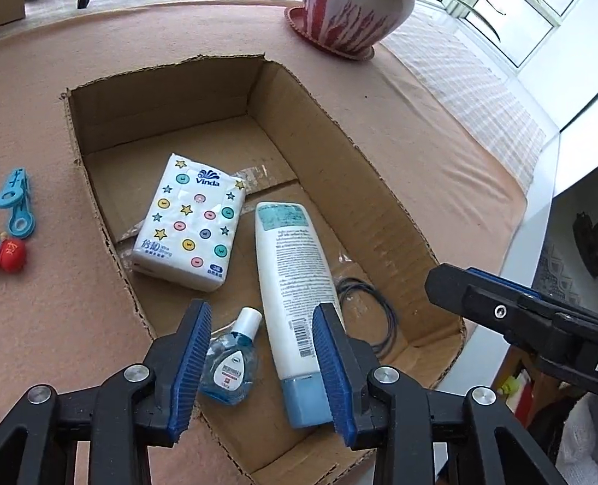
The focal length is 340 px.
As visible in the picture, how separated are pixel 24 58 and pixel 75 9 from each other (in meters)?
0.12

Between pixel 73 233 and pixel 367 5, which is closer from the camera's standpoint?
pixel 73 233

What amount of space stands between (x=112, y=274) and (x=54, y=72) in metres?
0.21

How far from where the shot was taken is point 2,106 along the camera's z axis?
18.2 cm

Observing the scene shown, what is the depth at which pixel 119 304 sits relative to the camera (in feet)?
0.59

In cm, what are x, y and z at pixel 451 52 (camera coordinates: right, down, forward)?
(44.0, -51.0, 74.7)

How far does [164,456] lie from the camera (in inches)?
5.91

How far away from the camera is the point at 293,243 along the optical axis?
0.21 m

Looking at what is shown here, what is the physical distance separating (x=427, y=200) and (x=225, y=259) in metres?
0.24

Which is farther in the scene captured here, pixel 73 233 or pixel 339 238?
pixel 339 238

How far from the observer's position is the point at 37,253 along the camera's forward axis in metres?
0.16

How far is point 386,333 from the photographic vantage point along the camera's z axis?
0.810 ft

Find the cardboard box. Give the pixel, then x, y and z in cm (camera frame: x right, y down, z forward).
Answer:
(391, 198), at (6.6, -3.0, 23.0)

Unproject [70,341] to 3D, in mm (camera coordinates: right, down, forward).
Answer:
(-128, 60, 153)

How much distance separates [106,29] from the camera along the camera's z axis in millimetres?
269

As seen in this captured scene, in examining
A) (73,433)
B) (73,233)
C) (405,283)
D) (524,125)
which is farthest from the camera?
(524,125)

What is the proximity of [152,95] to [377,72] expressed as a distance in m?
0.36

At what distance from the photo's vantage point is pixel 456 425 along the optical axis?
0.235 ft

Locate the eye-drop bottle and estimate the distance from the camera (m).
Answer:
[230, 362], 0.171 m
